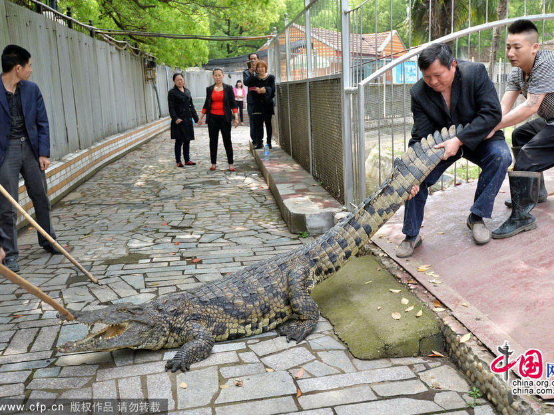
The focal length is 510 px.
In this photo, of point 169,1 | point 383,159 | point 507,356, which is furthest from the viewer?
point 169,1

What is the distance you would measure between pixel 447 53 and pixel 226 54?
48.5m

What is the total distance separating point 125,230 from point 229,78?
2625 cm

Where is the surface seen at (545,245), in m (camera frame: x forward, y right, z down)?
(3.86, 2.06, 0.29)

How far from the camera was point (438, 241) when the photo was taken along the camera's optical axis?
15.3 feet

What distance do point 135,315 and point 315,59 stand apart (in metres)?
6.13

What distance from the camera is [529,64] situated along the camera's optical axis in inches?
169

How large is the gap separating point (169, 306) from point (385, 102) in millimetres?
3552

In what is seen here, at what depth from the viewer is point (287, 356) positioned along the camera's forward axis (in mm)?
3661

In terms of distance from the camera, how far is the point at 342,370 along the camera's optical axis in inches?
134

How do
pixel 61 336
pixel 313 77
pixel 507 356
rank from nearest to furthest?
pixel 507 356, pixel 61 336, pixel 313 77

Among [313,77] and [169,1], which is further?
[169,1]

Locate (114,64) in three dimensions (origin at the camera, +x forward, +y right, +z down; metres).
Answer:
(15.35, -4.90, -4.30)

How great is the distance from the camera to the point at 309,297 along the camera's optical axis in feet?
13.5

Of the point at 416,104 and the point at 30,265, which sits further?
the point at 30,265

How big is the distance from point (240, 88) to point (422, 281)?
21.5 m

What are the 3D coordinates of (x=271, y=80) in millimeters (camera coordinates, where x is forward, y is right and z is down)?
(11917, -132, -2979)

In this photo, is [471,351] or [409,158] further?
[409,158]

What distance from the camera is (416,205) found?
4.56 meters

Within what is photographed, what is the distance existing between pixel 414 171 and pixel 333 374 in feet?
6.09

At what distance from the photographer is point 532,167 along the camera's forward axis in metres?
4.23

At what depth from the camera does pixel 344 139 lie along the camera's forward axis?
6337 millimetres

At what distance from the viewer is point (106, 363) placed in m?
3.60
